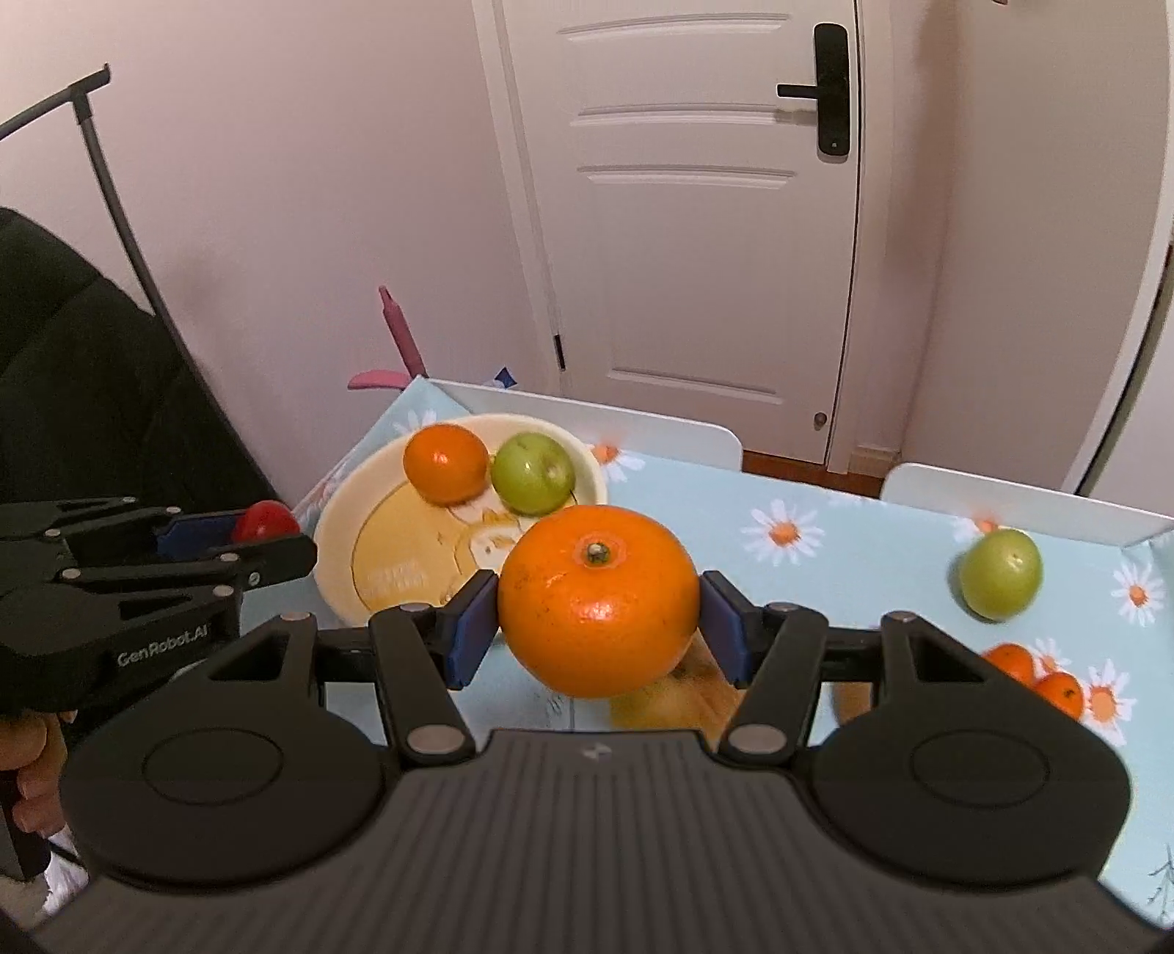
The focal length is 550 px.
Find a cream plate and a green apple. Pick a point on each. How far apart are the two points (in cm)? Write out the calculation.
Cream plate: at (389, 548), depth ≈ 36.0 cm
Green apple: at (532, 472), depth ≈ 34.3 cm
Difference in the image plane ≈ 11.8 cm
Depth difference = 36.0 - 34.3 = 1.7 cm
Distance = √(difference in the image plane² + depth difference²) = √(11.8² + 1.7²) = 11.9 cm
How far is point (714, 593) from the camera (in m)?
0.121
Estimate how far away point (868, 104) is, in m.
0.784
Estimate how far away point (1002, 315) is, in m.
0.540
